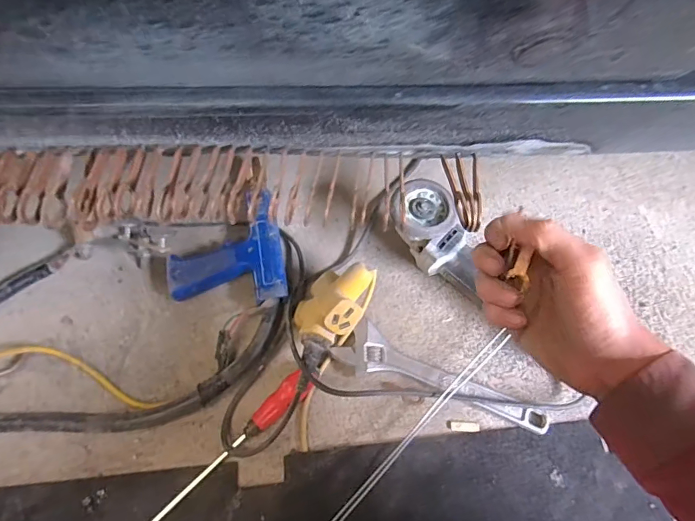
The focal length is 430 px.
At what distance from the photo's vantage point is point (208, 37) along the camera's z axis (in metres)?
0.18

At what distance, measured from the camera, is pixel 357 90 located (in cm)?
22.9

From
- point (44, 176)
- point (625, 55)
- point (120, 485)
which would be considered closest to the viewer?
point (625, 55)

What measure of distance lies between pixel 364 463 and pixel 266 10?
48.0 cm

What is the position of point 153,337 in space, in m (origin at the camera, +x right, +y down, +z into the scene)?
(-0.256, 0.103, 0.590)

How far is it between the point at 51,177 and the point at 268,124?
0.16 m

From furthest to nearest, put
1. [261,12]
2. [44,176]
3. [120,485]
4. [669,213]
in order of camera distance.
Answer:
[669,213] > [120,485] > [44,176] > [261,12]

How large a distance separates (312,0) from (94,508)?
1.859ft

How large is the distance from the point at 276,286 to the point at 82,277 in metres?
0.28

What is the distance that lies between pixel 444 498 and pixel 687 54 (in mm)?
477

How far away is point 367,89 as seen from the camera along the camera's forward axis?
228mm

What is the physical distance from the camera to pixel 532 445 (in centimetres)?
51.5

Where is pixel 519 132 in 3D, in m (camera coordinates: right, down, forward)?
(0.107, -0.079, 0.261)

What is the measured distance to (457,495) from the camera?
492 mm

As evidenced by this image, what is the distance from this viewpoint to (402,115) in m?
0.24

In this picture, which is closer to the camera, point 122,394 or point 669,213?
point 122,394

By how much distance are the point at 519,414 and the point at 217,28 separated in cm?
52.7

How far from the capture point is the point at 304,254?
2.109 ft

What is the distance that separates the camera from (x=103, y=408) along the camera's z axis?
55.4 cm

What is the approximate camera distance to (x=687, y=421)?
22.0 centimetres

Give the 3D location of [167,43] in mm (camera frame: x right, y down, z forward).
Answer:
(-75, -91, 186)

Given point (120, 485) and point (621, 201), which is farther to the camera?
point (621, 201)

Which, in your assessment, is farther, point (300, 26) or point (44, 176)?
point (44, 176)
